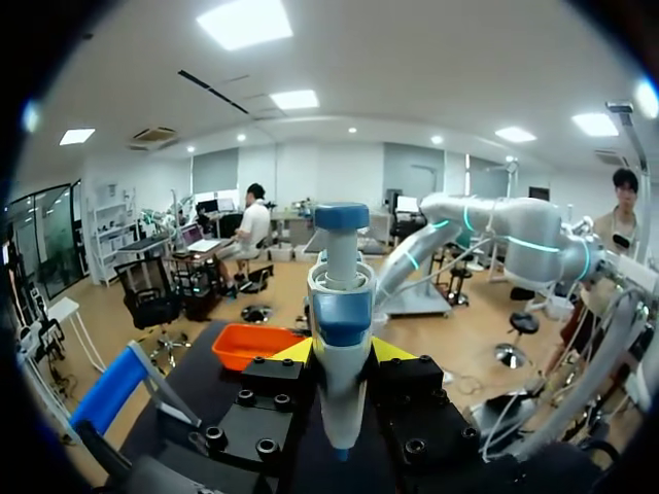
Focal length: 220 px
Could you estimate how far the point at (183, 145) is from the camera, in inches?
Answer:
About 133.2 inches
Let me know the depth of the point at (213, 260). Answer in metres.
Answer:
About 2.415 metres
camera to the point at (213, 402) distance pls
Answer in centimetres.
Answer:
About 43.7 centimetres
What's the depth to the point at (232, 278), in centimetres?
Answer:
About 282.5 centimetres
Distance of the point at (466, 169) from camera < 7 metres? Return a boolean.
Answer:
True
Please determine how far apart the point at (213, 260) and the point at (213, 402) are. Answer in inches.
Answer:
About 92.9 inches
